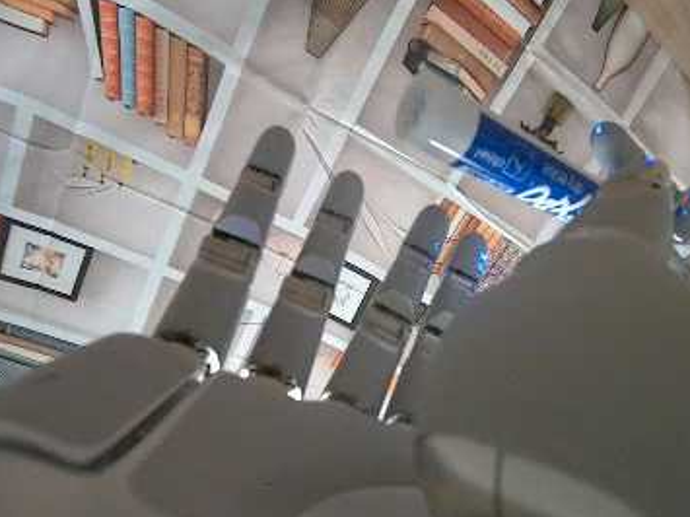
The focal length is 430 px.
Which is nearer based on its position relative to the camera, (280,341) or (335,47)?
(280,341)

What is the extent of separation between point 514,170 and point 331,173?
0.50m

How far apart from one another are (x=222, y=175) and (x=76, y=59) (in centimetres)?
19.4

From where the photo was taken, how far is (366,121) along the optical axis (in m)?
0.59

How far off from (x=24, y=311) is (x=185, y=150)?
0.34m

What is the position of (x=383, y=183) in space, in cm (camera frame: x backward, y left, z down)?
(-62.8, -5.8, -9.7)

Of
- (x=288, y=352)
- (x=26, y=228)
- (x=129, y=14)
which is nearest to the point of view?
(x=288, y=352)

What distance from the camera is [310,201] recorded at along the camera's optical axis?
0.63 metres

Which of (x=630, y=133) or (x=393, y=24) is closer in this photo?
(x=393, y=24)

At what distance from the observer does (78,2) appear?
1.697 feet

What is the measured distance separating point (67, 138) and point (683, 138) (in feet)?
2.86

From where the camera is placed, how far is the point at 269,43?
0.55 m

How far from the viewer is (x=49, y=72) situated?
551 millimetres

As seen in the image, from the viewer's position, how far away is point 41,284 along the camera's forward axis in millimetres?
655

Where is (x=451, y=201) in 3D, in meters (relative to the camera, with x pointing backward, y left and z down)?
(-0.643, -0.161, -0.077)

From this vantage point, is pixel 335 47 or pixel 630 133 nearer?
pixel 335 47

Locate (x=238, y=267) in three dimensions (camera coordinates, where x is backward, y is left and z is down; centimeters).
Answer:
(-10.2, 2.4, 0.2)

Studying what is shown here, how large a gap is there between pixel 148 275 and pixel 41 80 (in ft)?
0.82

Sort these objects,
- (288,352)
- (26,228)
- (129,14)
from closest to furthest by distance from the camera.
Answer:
(288,352) < (129,14) < (26,228)

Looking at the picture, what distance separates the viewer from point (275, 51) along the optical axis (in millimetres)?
555

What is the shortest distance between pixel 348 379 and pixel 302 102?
20.62 inches

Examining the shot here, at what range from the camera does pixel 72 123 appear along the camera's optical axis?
57.5cm

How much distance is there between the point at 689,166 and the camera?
667mm
